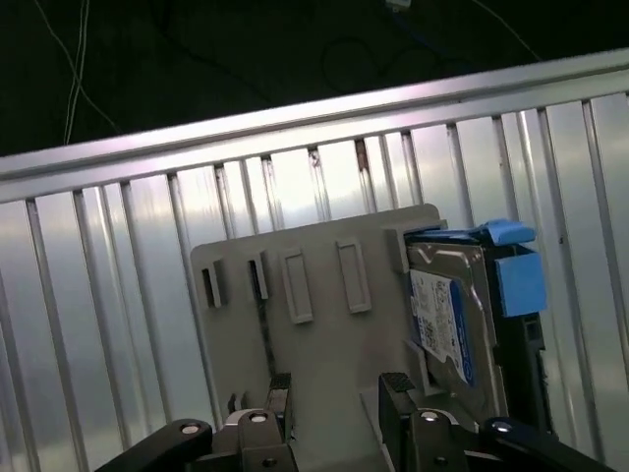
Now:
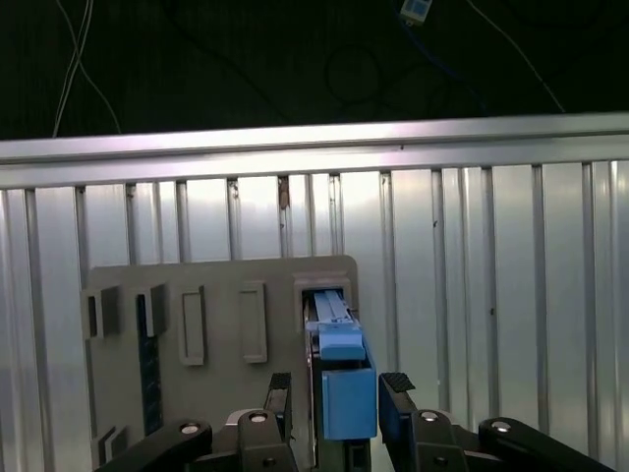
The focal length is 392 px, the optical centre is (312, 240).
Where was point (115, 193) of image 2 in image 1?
[205, 175]
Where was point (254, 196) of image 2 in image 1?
[334, 161]
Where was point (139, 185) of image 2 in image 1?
[226, 165]
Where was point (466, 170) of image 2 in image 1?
[523, 113]
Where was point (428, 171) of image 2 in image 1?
[489, 118]
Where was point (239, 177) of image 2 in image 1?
[319, 145]
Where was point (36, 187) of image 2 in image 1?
[131, 179]
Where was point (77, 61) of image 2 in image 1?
[77, 86]
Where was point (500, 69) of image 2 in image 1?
[488, 42]
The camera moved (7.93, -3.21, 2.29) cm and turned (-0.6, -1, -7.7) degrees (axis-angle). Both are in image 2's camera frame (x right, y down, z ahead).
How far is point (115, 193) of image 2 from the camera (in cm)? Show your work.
Match in image 1: (205, 175)
Lens distortion: small
Corrected for the turn = (205, 175) rotated by (0.6, 1, 7.7) degrees = (222, 158)
Parallax in x = 222 - 115 = 107 px
Pixels from centre = 222 - 312 = -90 px
Depth = (focal length · move right - pixels from centre · move ahead) / parallax = (392 · 7.93 - (-90) · 2.29) / 107 = (3108.56 - (-206.1)) / 107 = 3314.66 / 107 = 31.0 cm
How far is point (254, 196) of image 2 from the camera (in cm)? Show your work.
Match in image 1: (334, 161)
Lens distortion: small
Corrected for the turn = (334, 161) rotated by (0.6, 1, 7.7) degrees = (352, 161)
Parallax in x = 352 - 254 = 98 px
Pixels from centre = 352 - 312 = 40 px
Depth = (focal length · move right - pixels from centre · move ahead) / parallax = (392 · 7.93 - 40 · 2.29) / 98 = (3108.56 - 91.6) / 98 = 3016.96 / 98 = 30.8 cm
